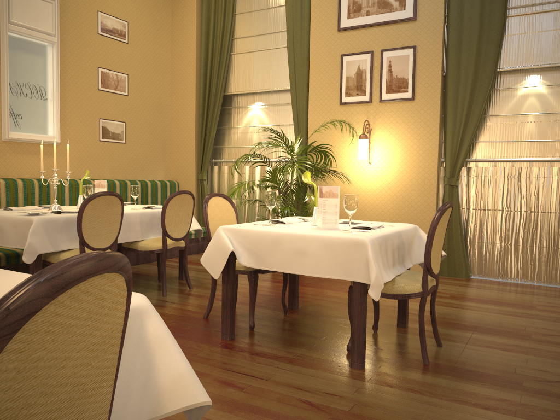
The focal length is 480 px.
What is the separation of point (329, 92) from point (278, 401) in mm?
4520

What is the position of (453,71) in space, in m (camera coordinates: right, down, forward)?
(1.92, -1.54, 5.39)

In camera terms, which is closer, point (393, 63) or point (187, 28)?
point (393, 63)

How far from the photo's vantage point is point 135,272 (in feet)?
17.8

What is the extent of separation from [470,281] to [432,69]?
240 centimetres

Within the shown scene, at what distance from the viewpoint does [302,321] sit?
367 centimetres

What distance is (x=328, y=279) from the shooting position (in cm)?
523

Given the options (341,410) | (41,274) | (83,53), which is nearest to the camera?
(41,274)

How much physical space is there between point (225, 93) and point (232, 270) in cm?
442

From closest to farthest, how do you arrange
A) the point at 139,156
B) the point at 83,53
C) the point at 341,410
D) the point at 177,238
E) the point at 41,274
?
1. the point at 41,274
2. the point at 341,410
3. the point at 177,238
4. the point at 83,53
5. the point at 139,156

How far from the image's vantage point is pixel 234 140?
7146 mm

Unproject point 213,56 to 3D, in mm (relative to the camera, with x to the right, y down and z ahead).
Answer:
(-964, -2234, 7036)

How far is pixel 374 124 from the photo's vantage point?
19.1ft

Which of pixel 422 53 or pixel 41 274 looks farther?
pixel 422 53

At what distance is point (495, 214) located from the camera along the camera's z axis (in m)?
5.39

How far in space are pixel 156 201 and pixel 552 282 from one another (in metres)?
5.09

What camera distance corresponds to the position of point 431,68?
18.0ft

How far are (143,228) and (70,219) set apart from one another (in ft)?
2.47

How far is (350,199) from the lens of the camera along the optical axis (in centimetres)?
286

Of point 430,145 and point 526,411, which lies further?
point 430,145

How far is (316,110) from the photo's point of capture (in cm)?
621

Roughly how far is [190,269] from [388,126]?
288cm

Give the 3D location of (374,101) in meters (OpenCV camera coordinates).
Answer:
(1.14, -1.30, 5.82)
